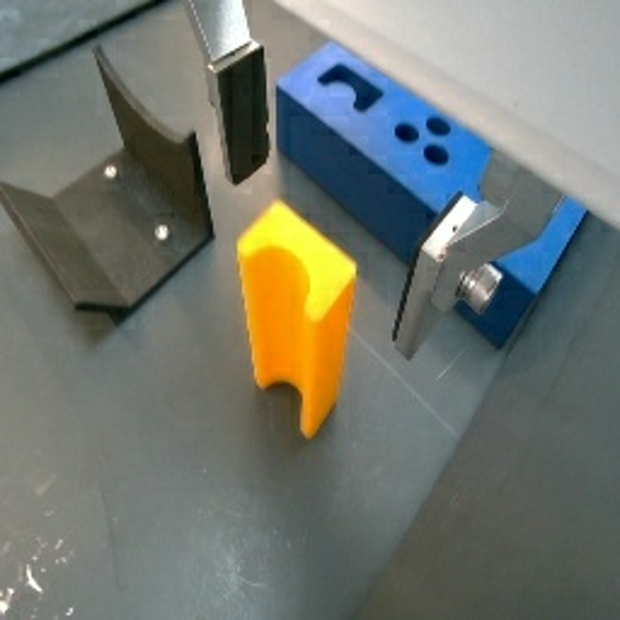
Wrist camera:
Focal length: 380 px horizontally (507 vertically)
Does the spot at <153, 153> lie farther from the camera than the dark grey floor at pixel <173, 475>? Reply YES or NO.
YES.
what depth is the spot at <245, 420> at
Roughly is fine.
I'd estimate 237 mm.
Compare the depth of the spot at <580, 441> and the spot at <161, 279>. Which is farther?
Looks like the spot at <161, 279>.
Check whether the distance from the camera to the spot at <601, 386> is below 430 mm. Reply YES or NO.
YES.
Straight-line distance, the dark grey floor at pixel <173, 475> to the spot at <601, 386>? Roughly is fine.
That's roughly 236 mm.
